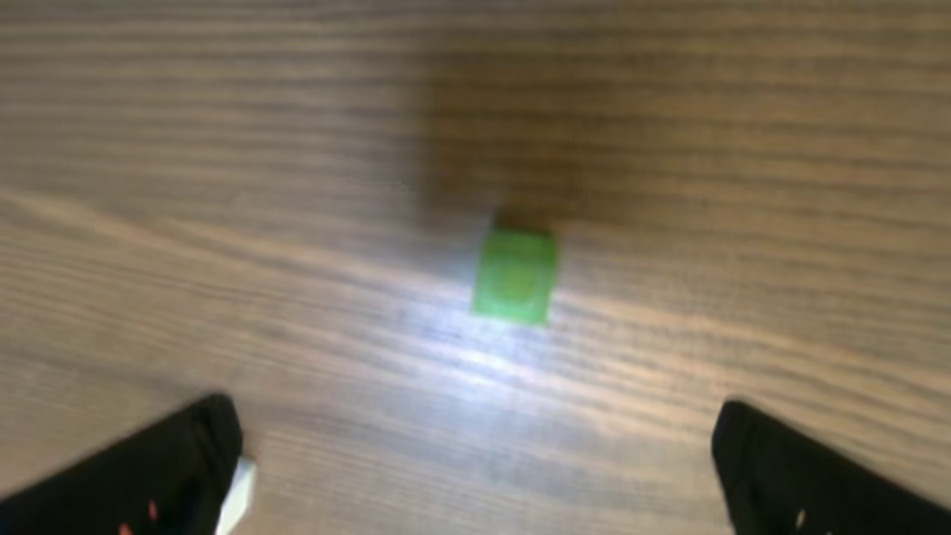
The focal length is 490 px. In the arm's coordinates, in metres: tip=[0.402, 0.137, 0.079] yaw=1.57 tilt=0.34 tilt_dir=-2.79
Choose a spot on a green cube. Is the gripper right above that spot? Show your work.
Green cube: pixel (516, 275)
Spot straight below the gripper: (500, 327)
Gap right in the image ~ 0.005 m
Gap up in the image ~ 0.018 m
Image right, in the arm's axes = (cos(yaw), sin(yaw)) = (cos(1.57), sin(1.57)) = (0.001, 1.000)
Image up, in the arm's axes = (-sin(yaw), cos(yaw)) = (-1.000, 0.001)
Move = gap right * image right + gap up * image up = 0.005 * (0.001, 1.000) + 0.018 * (-1.000, 0.001) = (-0.018, 0.005) m
New position = tip + move = (0.402, 0.137) + (-0.018, 0.005) = (0.384, 0.142) m
Distance to move = sqrt((-0.018)**2 + 0.005**2) = 0.019 m
Lined up (within 0.02 m)? 0.019 < 0.02, so yes
